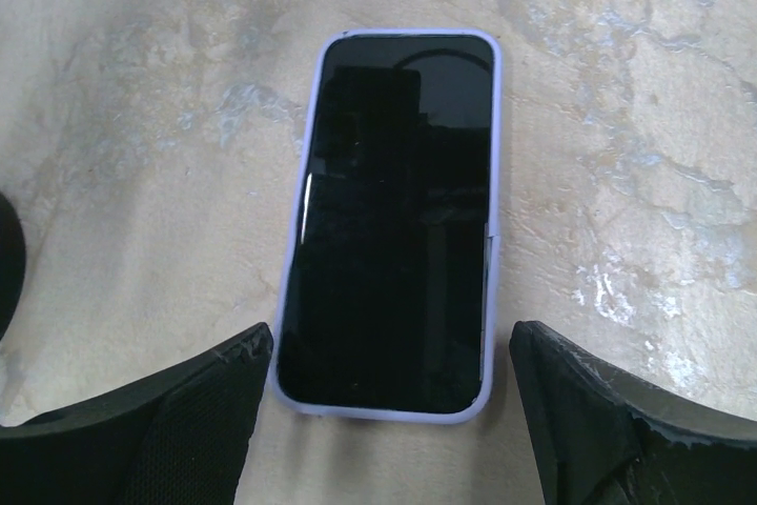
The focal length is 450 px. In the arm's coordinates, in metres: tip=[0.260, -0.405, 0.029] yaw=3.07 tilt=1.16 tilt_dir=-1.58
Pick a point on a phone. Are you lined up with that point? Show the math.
Phone: pixel (385, 315)
Where the gripper would land if lowered straight down: (405, 337)
Offset right in the picture ~ -0.008 m
Offset up in the picture ~ 0.008 m
Picture right, in the arm's axes = (cos(yaw), sin(yaw)) = (cos(3.07), sin(3.07)) = (-0.997, 0.072)
Picture up, in the arm's axes = (-sin(yaw), cos(yaw)) = (-0.072, -0.997)
Move = offset right * picture right + offset up * picture up = -0.008 * (-0.997, 0.072) + 0.008 * (-0.072, -0.997) = (0.007, -0.009) m
Target = tip + move = (0.260, -0.405) + (0.007, -0.009) = (0.267, -0.414) m
Distance to move = sqrt(0.007**2 + (-0.009)**2) = 0.011 m
Lined up (within 0.02 m)? 0.011 < 0.02, so yes
